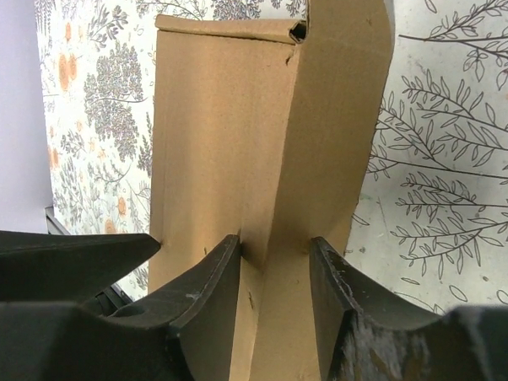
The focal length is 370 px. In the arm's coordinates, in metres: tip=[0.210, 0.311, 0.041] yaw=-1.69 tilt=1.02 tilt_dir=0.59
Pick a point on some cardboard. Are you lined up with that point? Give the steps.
Cardboard: pixel (270, 84)
Going straight down, the gripper lands at: (333, 229)
Gap right in the image ≈ 0.012 m, ignoring height (the point only appears left of the landing spot because of the viewpoint)
Gap up in the image ≈ 0.061 m
Image right, in the arm's axes = (cos(yaw), sin(yaw)) = (cos(-1.69), sin(-1.69)) = (-0.119, -0.993)
Image up, in the arm's axes = (-sin(yaw), cos(yaw)) = (0.993, -0.119)
Move = gap right × image right + gap up × image up = 0.012 × (-0.119, -0.993) + 0.061 × (0.993, -0.119) = (0.059, -0.019) m
Goal = tip + move = (0.210, 0.311) + (0.059, -0.019) = (0.269, 0.292) m
Distance to move = √(0.059² + (-0.019)²) = 0.062 m
Lined up (within 0.02 m)? 0.062 ≥ 0.02, so no
